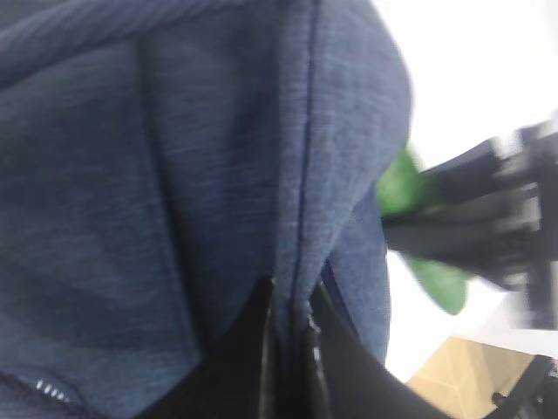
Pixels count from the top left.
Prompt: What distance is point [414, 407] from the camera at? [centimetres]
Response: 6.3 centimetres

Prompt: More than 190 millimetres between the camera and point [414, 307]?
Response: yes

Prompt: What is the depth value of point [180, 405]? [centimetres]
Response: 6.3 centimetres

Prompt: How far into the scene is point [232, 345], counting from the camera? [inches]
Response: 3.2 inches

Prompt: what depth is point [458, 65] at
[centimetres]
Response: 58.4 centimetres

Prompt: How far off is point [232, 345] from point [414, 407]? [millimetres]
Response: 35 millimetres

